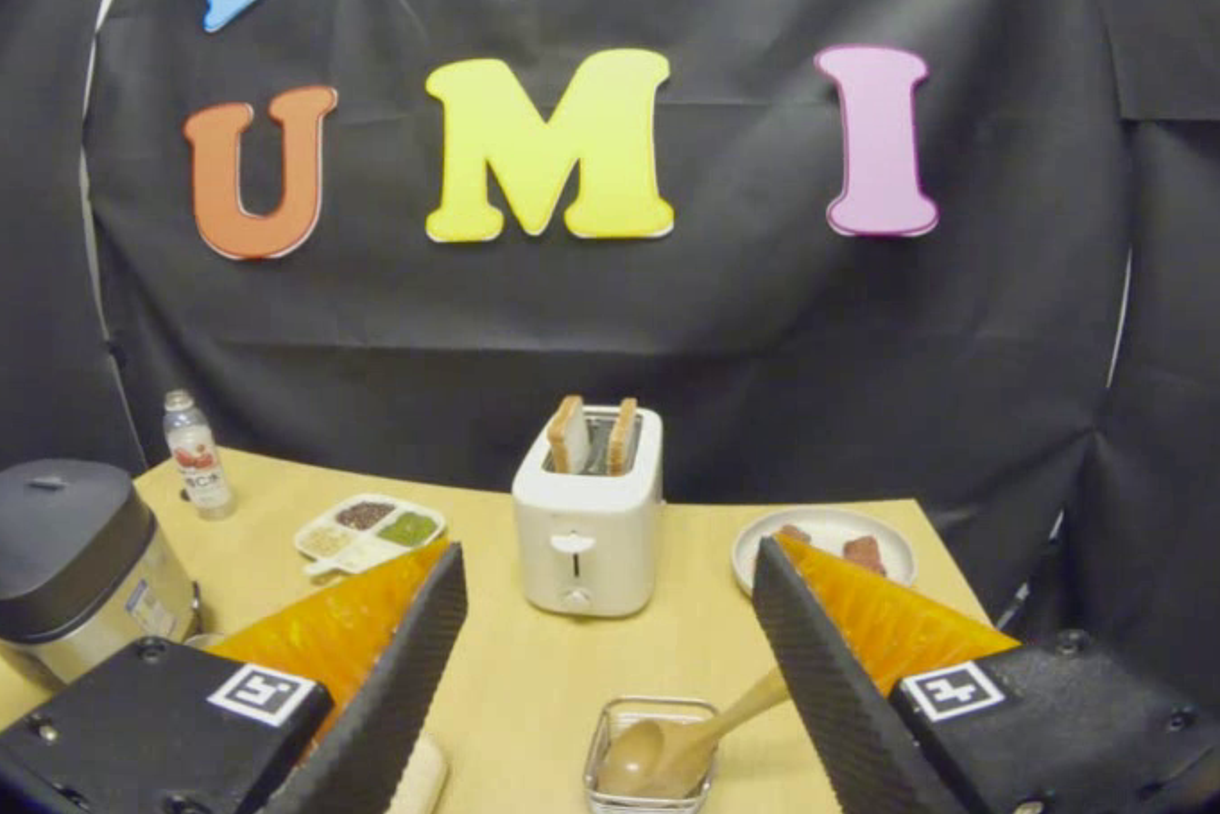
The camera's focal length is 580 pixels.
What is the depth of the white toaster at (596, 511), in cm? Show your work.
True span ≈ 12.5 cm
Opposite edges: (515, 511), (658, 511)
Apparent span = 658 - 515 = 143 px
Depth = focal length · true span / apparent span = 580 · 12.5 / 143 = 50.7 cm
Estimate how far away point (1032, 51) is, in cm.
64.9
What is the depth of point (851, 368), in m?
0.818
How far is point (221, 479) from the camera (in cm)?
62.2
